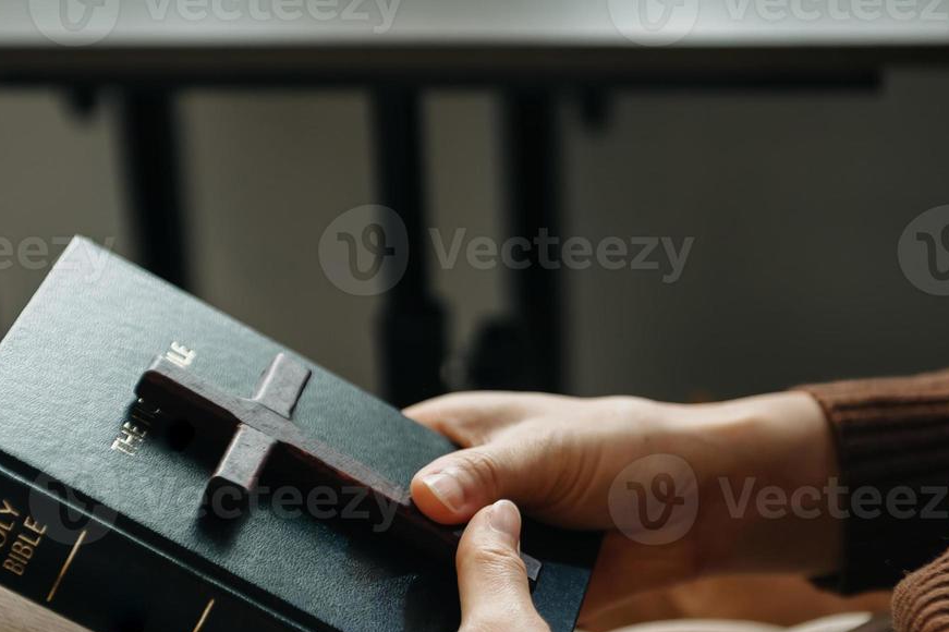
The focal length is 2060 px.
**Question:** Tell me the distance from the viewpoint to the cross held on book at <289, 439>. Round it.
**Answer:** 60 cm.

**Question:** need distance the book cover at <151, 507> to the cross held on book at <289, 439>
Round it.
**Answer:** 5 cm.

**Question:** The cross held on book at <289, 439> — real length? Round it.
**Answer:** 13 cm.

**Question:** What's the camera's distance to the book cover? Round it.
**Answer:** 56 cm.

